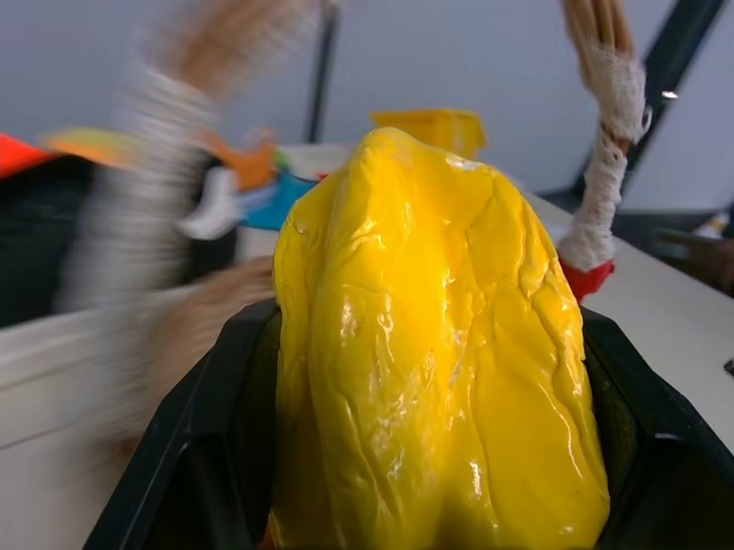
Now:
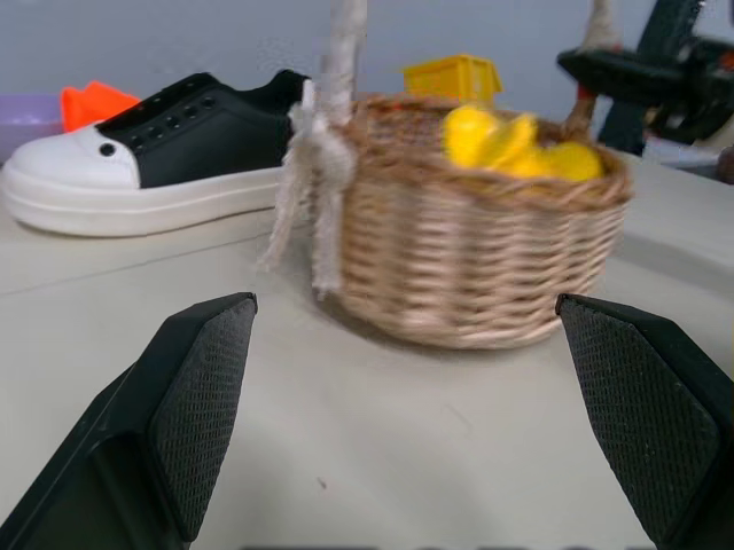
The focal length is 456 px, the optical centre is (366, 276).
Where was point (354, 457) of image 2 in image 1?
out of view
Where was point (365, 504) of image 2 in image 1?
out of view
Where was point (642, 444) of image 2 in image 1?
on the gripper
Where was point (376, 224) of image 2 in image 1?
out of view
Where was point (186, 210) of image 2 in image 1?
out of view
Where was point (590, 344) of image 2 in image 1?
on the gripper
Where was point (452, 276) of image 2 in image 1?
out of view
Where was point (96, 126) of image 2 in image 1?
out of view
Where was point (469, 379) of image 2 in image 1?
out of view
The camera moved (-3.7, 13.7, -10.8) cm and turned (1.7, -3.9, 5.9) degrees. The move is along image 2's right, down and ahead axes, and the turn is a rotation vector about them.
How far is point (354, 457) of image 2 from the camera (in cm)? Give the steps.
Same point in image 1: out of view, so can't triangulate
Depth by eye ≈ 18.7 cm
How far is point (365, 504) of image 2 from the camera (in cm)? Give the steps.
Same point in image 1: out of view, so can't triangulate
Depth by eye ≈ 16.9 cm
